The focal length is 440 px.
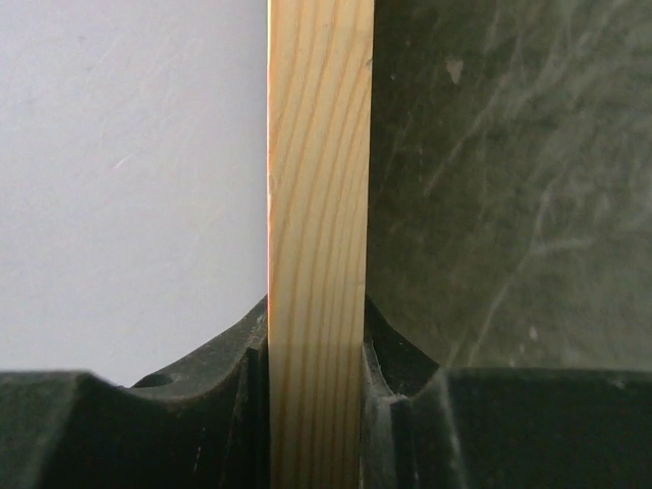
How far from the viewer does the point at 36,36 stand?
44.7cm

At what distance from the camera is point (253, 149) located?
55.7 cm

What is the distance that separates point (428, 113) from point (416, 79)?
2.5 centimetres

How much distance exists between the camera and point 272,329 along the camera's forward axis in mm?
93

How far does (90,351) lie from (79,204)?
0.186 meters

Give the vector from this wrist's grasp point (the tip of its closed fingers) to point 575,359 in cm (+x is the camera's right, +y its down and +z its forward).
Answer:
(9.9, 2.7, 1.9)

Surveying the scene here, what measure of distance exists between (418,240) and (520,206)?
3.15 inches

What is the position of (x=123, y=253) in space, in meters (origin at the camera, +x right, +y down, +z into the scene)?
(-0.242, 0.010, 0.536)

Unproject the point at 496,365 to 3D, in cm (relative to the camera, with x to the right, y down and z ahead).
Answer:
(8.1, 5.7, 20.8)

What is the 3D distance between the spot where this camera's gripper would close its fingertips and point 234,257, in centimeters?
45.3

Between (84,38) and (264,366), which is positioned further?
(84,38)

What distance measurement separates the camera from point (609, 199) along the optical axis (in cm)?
15.3

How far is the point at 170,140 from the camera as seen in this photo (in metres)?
0.519

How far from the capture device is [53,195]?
49.1 centimetres

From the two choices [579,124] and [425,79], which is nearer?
[579,124]

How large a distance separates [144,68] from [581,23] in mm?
455

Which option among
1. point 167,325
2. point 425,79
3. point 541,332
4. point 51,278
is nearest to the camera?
point 541,332

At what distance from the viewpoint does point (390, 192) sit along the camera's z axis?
0.950 ft

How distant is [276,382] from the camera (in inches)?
3.65

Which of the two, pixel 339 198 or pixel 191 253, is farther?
pixel 191 253

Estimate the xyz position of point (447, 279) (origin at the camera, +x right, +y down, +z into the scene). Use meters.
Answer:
(0.066, 0.019, 0.239)

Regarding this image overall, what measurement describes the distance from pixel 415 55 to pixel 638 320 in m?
0.186

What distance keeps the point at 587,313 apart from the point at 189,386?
0.153 meters

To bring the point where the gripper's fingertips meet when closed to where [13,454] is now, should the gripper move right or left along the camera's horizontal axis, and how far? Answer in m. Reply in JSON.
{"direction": "left", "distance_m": 0.020}

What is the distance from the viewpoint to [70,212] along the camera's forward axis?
50.2 cm

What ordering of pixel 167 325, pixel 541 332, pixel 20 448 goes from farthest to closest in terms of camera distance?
1. pixel 167 325
2. pixel 541 332
3. pixel 20 448

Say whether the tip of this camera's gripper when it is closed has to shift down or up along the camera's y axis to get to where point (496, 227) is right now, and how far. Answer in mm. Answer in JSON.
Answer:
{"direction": "up", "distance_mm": 26}
